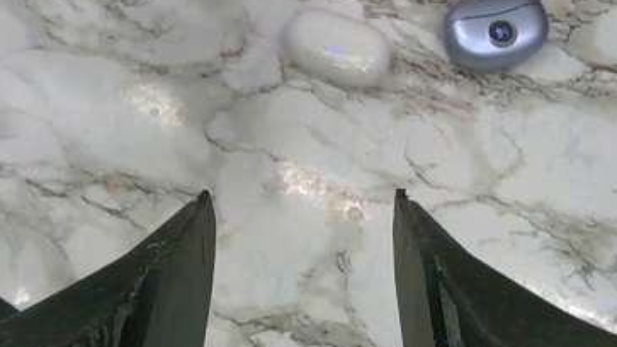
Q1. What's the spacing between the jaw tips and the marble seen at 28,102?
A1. About 35.2 centimetres straight-line.

